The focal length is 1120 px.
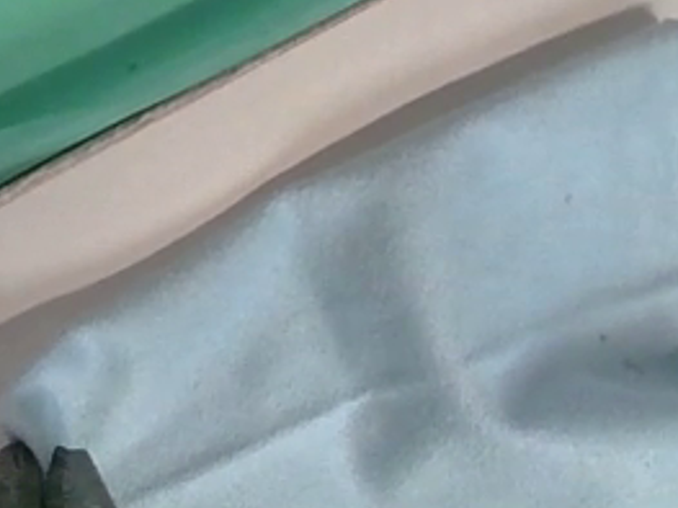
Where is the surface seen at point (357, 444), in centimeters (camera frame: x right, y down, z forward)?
(0.2, 2.8, 16.6)

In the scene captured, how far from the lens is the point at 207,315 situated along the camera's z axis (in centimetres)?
15.6

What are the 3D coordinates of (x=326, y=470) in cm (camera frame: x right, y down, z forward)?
(-0.2, 3.1, 16.4)

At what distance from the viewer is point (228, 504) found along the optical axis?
6.21 inches

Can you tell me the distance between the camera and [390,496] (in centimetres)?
16.7

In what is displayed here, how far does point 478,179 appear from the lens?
0.17 m

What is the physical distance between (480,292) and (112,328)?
0.06 meters

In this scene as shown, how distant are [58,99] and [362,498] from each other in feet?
0.24

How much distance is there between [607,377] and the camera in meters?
0.18

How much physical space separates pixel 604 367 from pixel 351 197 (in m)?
0.05

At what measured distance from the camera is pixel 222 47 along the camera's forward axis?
0.487 feet

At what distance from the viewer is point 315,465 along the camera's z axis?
163mm

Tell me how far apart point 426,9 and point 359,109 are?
0.060ft

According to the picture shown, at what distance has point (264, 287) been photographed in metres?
0.16

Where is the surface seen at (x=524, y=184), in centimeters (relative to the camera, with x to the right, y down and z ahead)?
(2.6, -1.0, 17.8)

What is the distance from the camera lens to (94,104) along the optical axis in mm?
144
